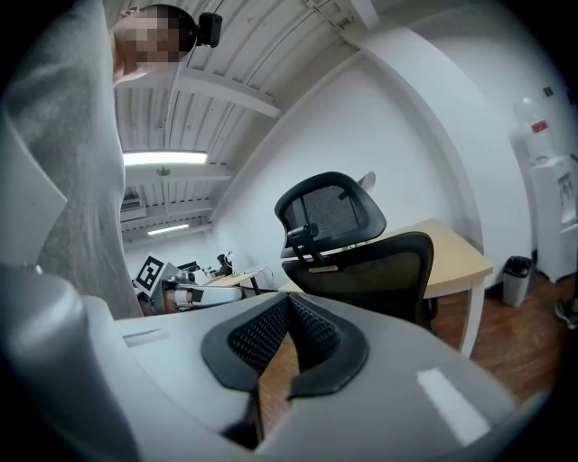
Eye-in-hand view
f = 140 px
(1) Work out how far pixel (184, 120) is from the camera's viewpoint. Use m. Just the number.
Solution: 1.25
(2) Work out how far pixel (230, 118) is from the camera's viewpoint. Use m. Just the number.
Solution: 1.59
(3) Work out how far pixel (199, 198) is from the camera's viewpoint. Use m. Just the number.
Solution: 3.43
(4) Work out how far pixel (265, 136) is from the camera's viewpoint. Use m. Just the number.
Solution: 1.78
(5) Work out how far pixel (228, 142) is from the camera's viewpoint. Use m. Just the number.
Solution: 2.04
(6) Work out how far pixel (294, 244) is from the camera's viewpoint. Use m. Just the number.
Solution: 0.33
